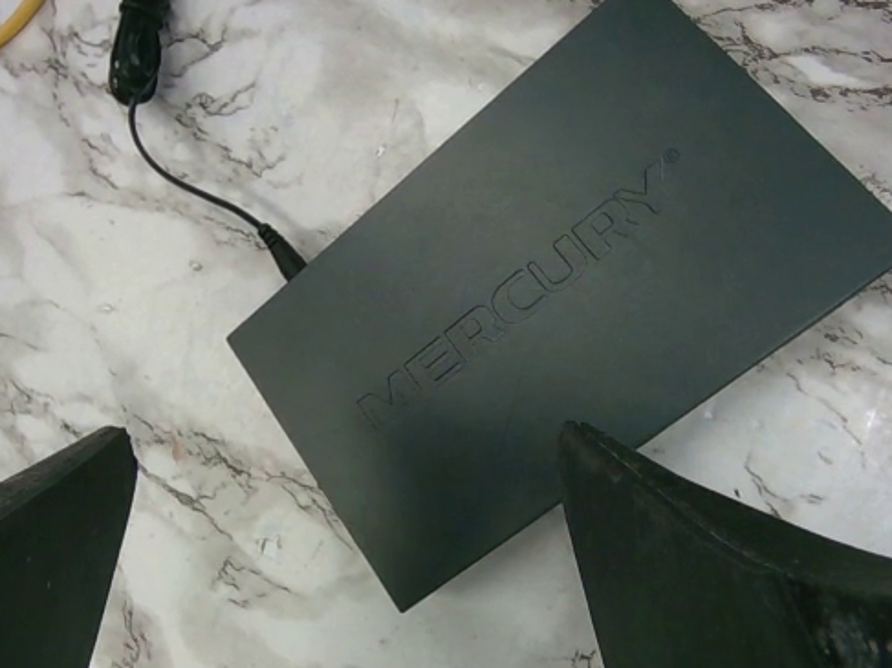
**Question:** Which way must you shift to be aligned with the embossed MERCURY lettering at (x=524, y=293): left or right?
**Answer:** Right

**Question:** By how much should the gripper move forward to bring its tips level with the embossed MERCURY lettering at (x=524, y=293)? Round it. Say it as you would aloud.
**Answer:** Five centimetres

